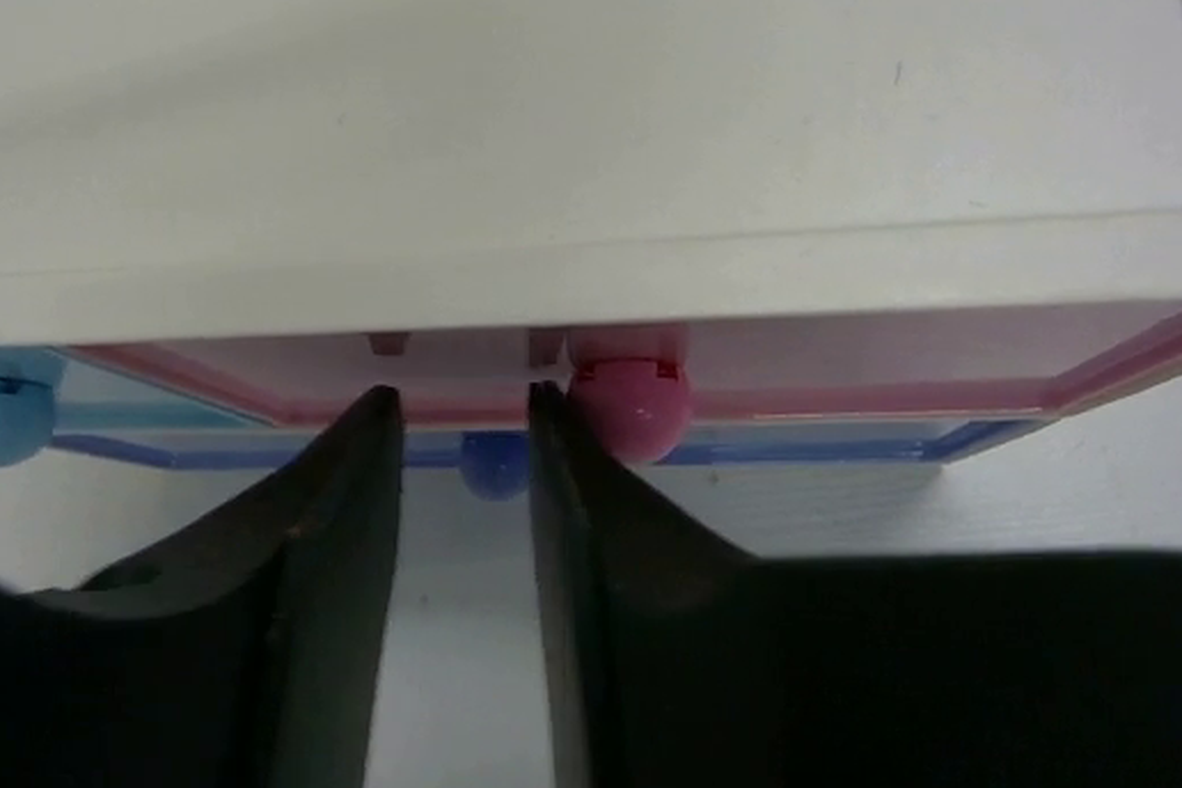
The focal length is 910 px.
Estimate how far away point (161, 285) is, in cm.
11.4
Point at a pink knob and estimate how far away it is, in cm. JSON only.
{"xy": [633, 402], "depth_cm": 13.1}
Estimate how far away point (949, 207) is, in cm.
9.8
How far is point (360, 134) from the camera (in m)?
0.115
